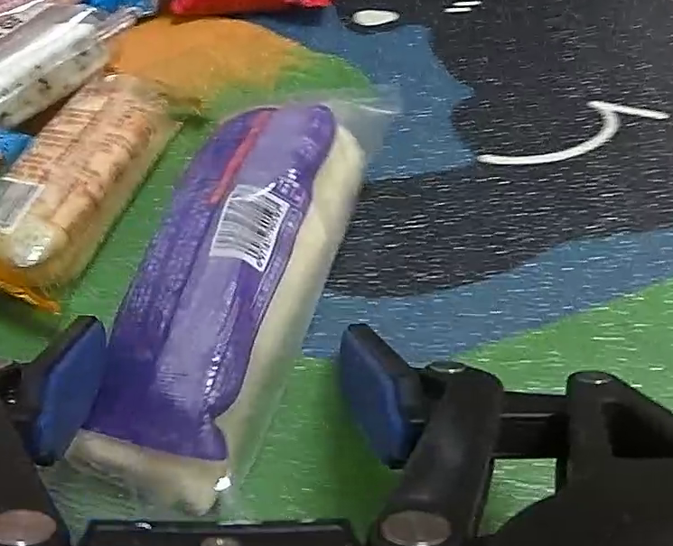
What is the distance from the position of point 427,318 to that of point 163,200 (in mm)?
95

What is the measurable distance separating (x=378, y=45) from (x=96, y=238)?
0.14 meters

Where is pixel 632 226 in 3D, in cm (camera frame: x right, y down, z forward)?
(9.4, -1.1, 19.9)

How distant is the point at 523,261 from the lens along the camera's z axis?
0.19 meters

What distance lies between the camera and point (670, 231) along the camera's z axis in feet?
0.64

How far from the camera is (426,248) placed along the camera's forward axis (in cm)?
20.0

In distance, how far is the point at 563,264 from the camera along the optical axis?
193 millimetres

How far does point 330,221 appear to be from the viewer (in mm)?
165

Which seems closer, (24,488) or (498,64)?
(24,488)

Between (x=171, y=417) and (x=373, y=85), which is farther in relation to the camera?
(x=373, y=85)

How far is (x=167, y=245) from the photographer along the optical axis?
5.76 inches

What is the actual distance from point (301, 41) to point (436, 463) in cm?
22.6

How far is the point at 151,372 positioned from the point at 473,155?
0.14m

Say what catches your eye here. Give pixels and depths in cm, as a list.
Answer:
- cat-print mat (608, 300): 18.4 cm
- purple-wrapped snack pack (238, 264): 14.0 cm

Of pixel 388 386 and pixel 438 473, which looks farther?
pixel 388 386

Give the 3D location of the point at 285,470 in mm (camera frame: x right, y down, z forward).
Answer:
(-11, 49, 161)

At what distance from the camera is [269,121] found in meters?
0.17

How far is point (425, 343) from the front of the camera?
7.13 inches
